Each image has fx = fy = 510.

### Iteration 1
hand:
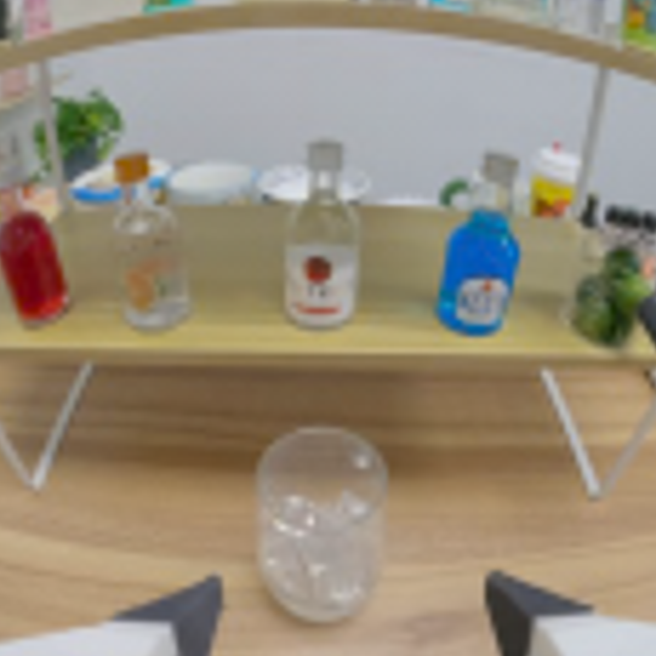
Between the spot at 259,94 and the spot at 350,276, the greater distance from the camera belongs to the spot at 259,94.
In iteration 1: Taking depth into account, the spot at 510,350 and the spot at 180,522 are 264 mm apart.

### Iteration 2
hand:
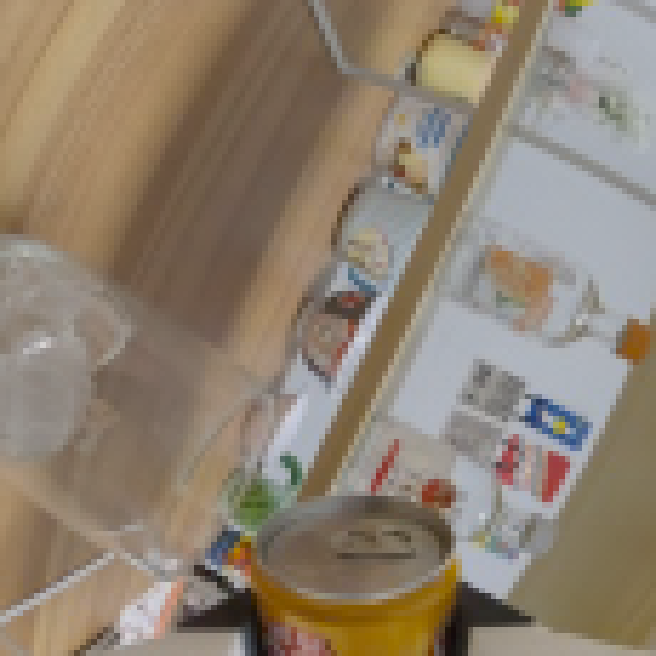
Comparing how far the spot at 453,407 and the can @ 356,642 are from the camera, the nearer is the can @ 356,642.
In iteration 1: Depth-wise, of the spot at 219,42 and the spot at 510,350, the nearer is the spot at 510,350.

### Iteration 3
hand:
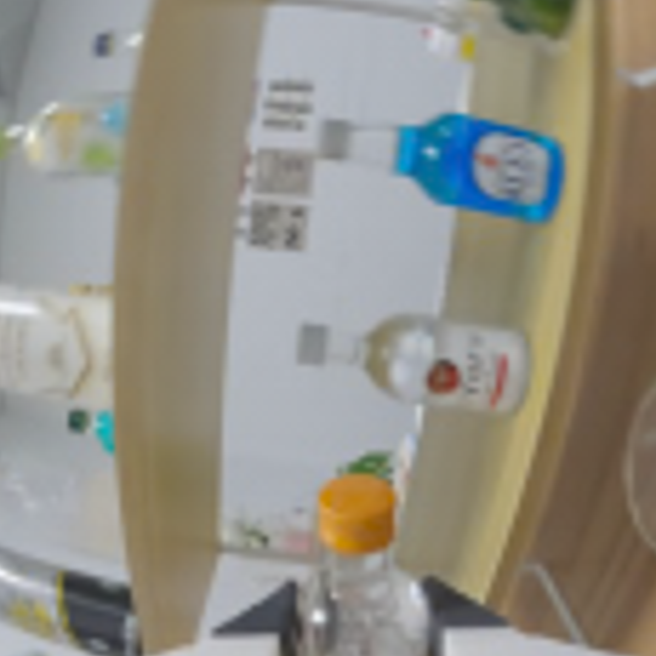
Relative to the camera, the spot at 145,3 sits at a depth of 1765 mm.

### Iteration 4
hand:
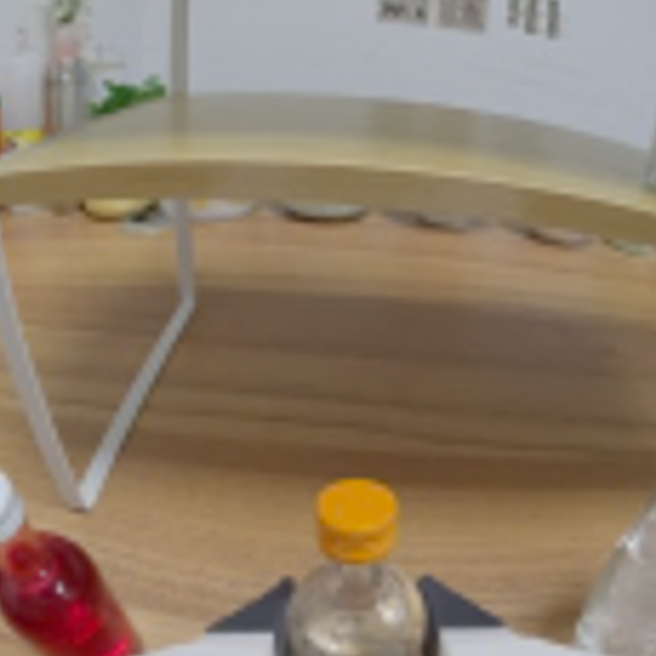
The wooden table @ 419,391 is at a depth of 299 mm.

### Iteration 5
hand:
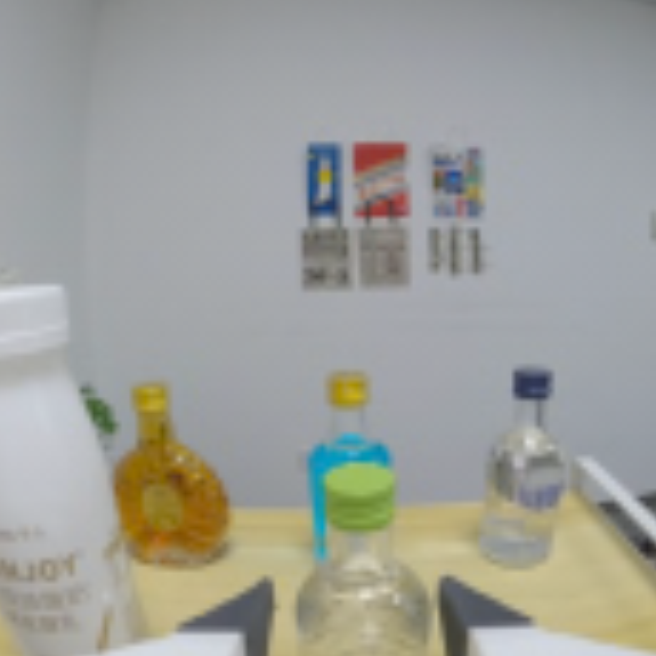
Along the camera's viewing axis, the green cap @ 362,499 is 113 mm out.

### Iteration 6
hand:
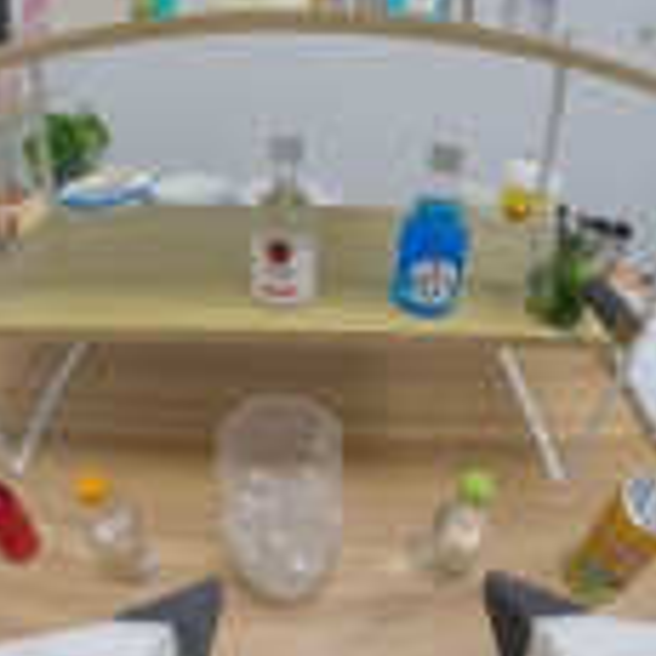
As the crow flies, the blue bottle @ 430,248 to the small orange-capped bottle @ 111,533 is 251 mm.
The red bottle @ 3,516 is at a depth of 267 mm.
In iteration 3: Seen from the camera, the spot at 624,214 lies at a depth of 372 mm.
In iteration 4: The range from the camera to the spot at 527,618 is 169 mm.
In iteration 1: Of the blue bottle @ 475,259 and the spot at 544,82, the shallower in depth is the blue bottle @ 475,259.
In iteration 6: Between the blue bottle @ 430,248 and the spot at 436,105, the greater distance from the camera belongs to the spot at 436,105.
